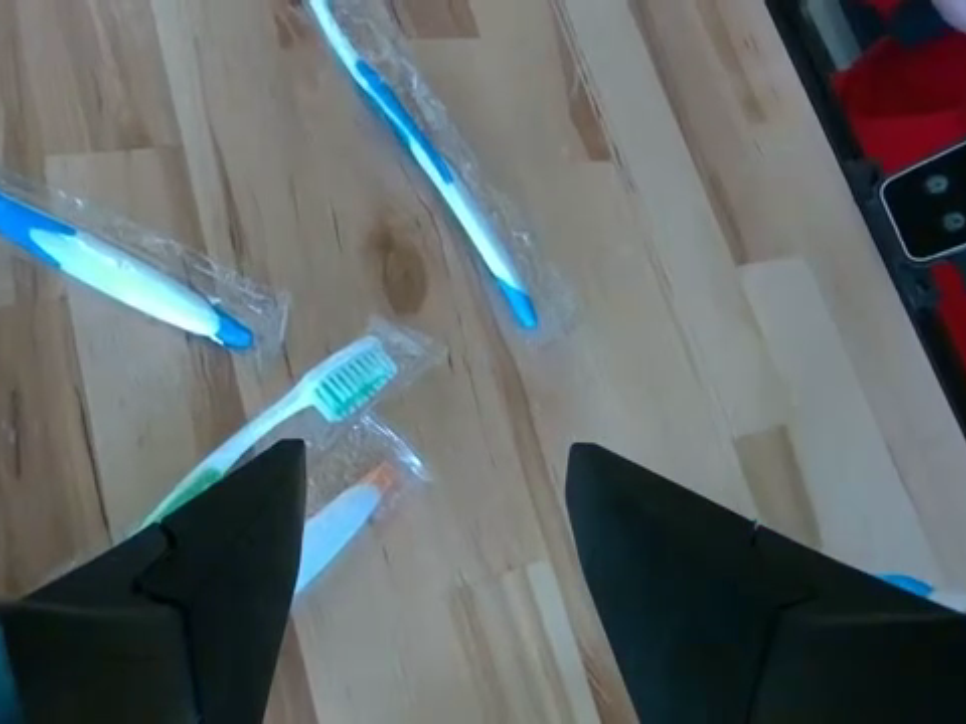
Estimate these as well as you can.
Query: How far apart sideways are the gripper tips and the green-and-white toothbrush at (288,415), and in what direction?
(A) right 1.6 inches
(B) left 1.6 inches
Result: B
Query: how much further forward from fingertips to the green-and-white toothbrush at (288,415)
(A) 3.5 inches
(B) 1.7 inches
(C) 14.3 inches
(D) 7.1 inches
Result: A
